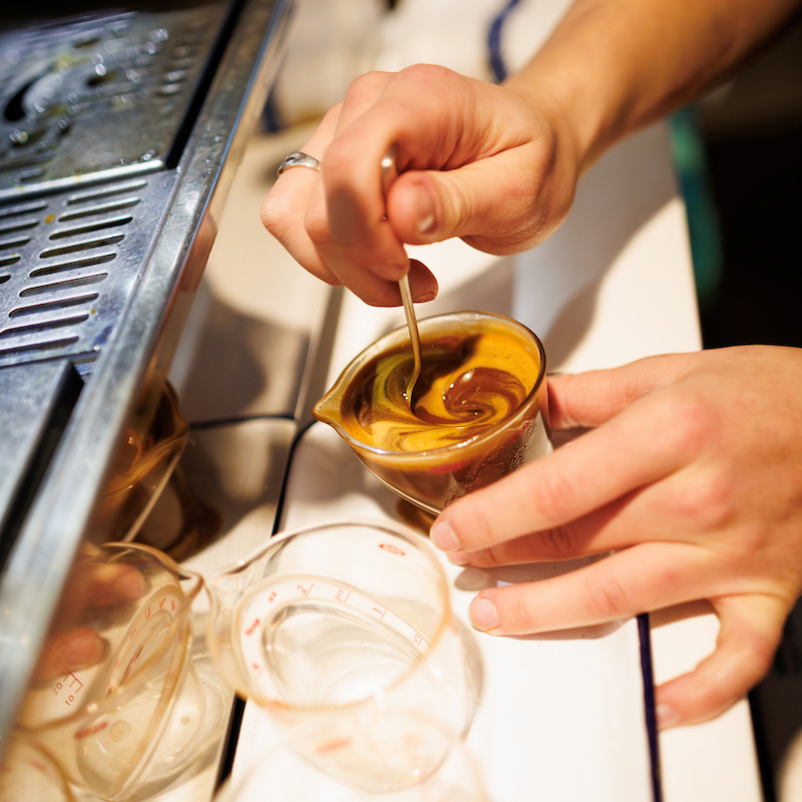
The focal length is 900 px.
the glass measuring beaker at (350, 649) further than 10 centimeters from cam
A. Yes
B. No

A

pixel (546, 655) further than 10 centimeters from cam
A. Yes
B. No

A

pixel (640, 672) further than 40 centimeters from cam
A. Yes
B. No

B

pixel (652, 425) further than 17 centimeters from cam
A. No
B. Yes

B

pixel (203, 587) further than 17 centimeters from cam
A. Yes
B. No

A

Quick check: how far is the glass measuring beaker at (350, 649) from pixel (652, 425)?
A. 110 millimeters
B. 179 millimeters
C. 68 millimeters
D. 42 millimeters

A

